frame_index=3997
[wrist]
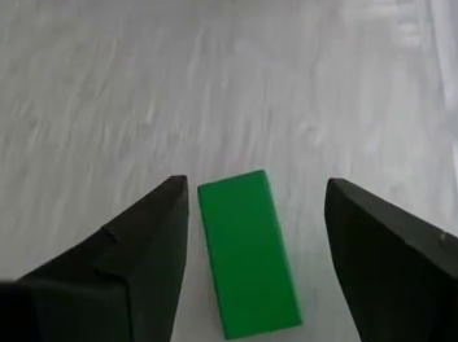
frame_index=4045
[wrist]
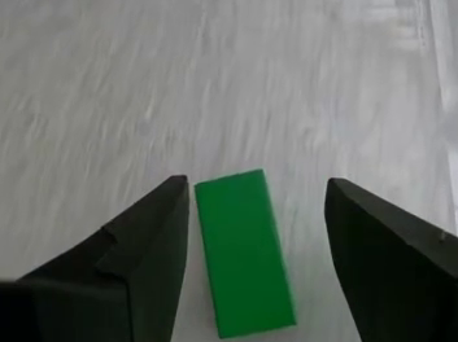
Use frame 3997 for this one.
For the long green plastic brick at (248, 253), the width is 1.2 inches.
